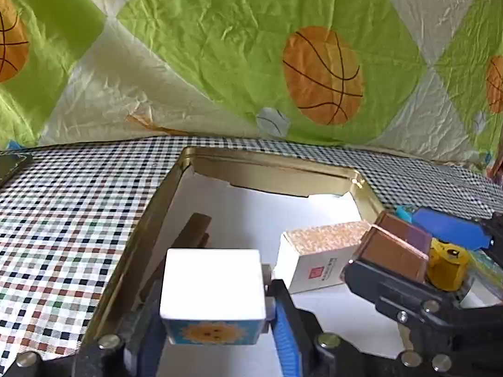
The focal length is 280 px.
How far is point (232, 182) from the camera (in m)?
0.32
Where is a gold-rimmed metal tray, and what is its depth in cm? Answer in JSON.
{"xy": [152, 214], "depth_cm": 21.9}
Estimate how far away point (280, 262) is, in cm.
20.1
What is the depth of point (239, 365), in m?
0.15
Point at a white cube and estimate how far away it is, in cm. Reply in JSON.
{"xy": [213, 291], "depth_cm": 10.2}
